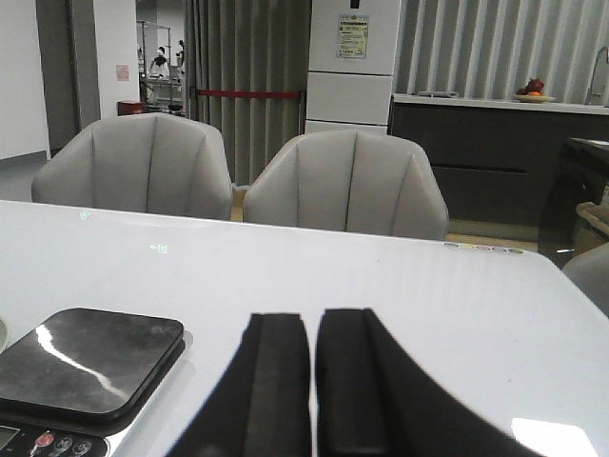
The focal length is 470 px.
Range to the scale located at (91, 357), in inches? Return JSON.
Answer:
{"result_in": 16.1}
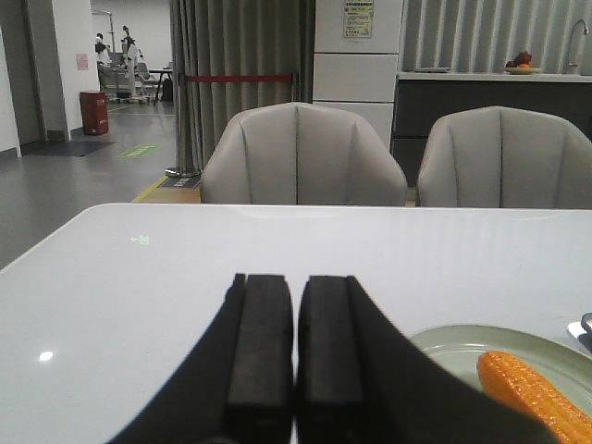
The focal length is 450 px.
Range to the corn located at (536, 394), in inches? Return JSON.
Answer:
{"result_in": 13.0}
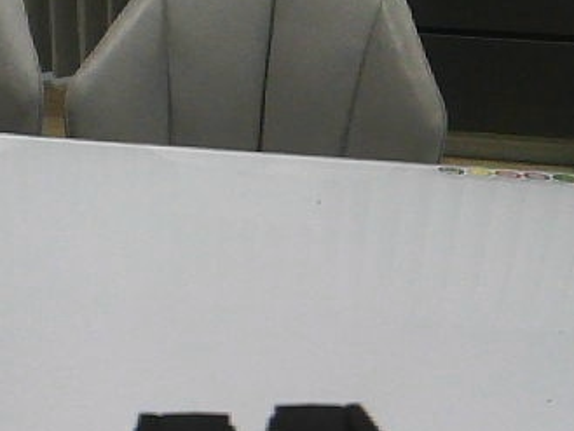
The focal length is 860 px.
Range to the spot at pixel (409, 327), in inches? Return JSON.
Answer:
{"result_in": 22.1}
